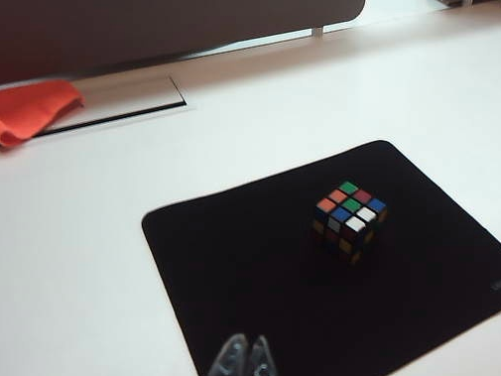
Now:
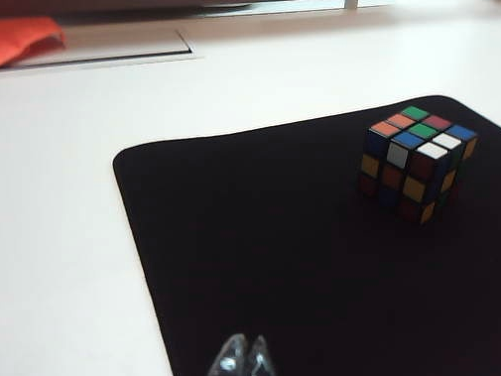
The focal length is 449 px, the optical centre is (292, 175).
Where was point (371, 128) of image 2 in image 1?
[317, 205]
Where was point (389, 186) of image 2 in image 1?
[331, 240]
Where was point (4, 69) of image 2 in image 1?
[41, 136]
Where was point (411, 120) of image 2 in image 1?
[345, 195]
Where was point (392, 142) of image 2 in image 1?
[330, 216]
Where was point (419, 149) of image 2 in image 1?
[346, 223]
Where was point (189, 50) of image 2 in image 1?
[184, 101]
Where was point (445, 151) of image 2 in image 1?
[364, 224]
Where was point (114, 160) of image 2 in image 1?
[142, 222]
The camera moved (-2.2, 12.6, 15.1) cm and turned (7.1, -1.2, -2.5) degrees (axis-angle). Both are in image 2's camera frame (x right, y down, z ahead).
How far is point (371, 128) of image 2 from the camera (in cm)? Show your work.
In image 1: (317, 205)
Lens distortion: small
Corrected for the turn = (317, 205) rotated by (-7.1, 1.2, 2.5) degrees = (324, 263)
Shift in y = 263 - 128 = 135 px
Pixels from centre = 263 - 175 = 88 px
Depth = (focal length * move down - pixels from centre * move ahead) / shift = (449 * 12.6 - 88 * 15.1) / 135 = (5657.4 - 1328.8) / 135 = 4328.6 / 135 = 32.1 cm
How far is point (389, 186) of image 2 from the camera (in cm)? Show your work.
In image 1: (331, 240)
Lens distortion: small
Corrected for the turn = (331, 240) rotated by (-7.1, 1.2, 2.5) degrees = (337, 300)
Shift in y = 300 - 186 = 114 px
Pixels from centre = 300 - 175 = 125 px
Depth = (focal length * move down - pixels from centre * move ahead) / shift = (449 * 12.6 - 125 * 15.1) / 114 = (5657.4 - 1887.5) / 114 = 3769.9 / 114 = 33.1 cm
